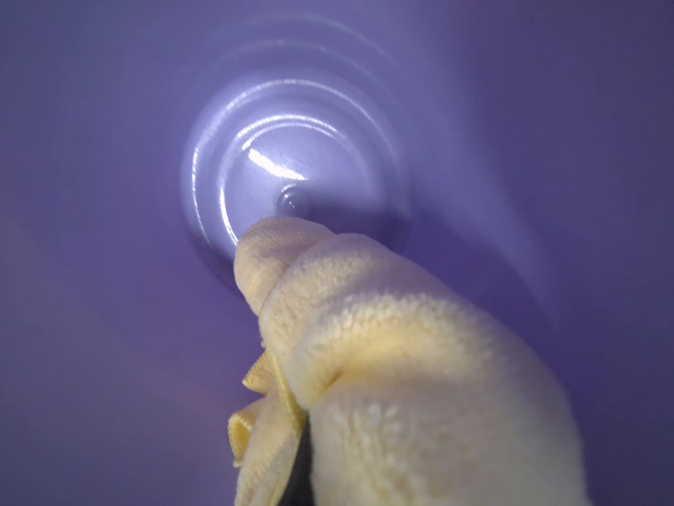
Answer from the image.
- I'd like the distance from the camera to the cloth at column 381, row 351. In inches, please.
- 2.7 inches
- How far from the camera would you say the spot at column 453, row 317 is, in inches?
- 2.6 inches
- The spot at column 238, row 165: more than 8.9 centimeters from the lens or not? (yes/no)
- Yes
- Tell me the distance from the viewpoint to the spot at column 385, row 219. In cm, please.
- 17.1 centimeters
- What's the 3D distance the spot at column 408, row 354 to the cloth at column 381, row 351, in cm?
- 0.6 centimeters
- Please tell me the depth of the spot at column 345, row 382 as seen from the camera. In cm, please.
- 6.8 centimeters
